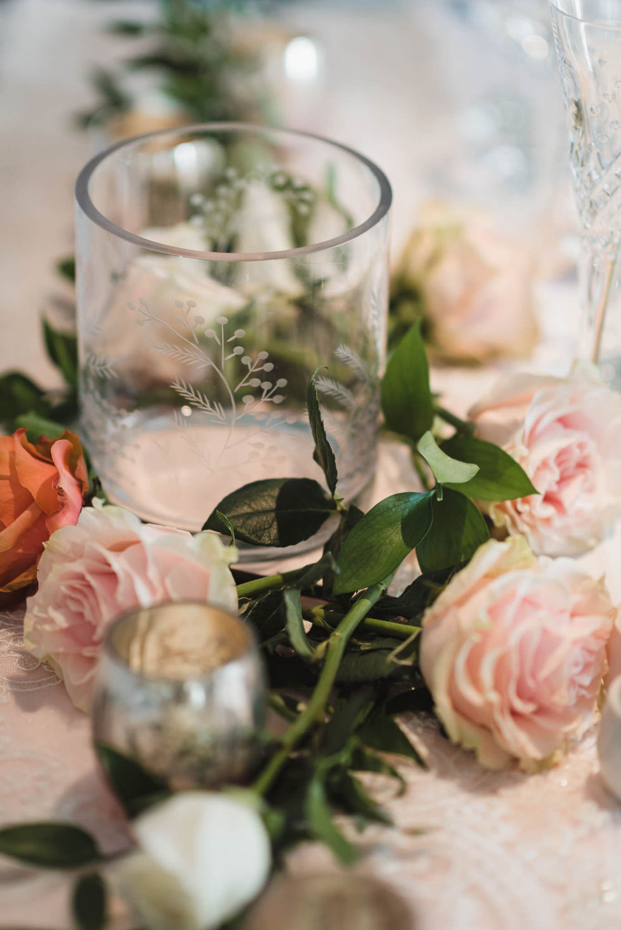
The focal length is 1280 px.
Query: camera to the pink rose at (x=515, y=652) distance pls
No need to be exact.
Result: about 0.43 meters
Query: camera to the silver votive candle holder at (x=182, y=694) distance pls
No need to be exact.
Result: about 0.38 meters
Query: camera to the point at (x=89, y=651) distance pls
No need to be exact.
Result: about 0.46 meters
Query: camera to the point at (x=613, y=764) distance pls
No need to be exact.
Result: about 0.44 meters
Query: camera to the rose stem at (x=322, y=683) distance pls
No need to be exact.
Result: about 0.43 meters
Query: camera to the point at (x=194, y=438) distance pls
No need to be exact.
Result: about 0.54 meters
